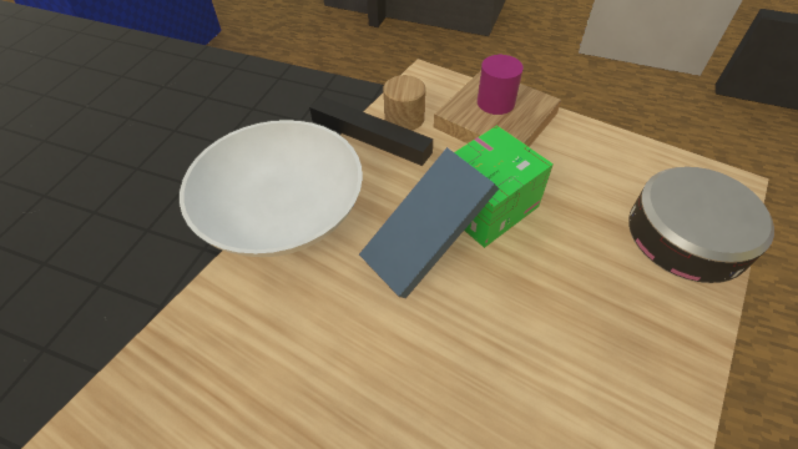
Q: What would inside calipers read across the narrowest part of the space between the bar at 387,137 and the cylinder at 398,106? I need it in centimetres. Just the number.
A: 0.8
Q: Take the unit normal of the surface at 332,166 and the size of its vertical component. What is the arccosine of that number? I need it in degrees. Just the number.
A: 43
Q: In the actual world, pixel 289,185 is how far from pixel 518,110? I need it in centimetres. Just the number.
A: 20.9
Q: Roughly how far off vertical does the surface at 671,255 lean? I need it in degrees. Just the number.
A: 0
